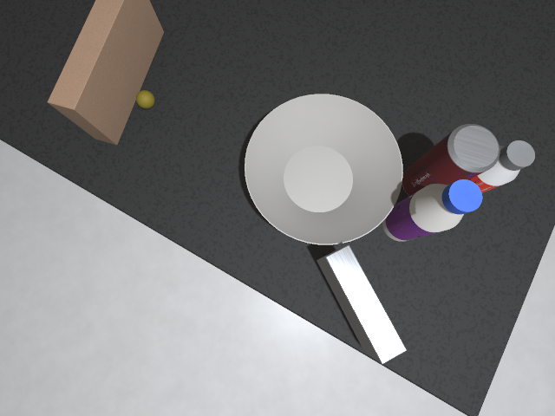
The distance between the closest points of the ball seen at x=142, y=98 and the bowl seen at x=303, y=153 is 167 millimeters.
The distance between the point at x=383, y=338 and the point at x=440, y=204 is 150 millimeters.
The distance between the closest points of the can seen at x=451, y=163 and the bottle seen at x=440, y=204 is 14 millimeters.
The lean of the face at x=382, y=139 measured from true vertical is 39°.
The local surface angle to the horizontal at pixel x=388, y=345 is 0°.
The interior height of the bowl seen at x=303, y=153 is 54 millimeters.
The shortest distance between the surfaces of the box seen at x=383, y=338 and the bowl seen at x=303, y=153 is 4 millimeters.
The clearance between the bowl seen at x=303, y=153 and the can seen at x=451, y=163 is 19 millimeters.
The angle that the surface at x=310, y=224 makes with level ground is 47°.
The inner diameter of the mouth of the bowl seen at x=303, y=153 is 193 millimeters.
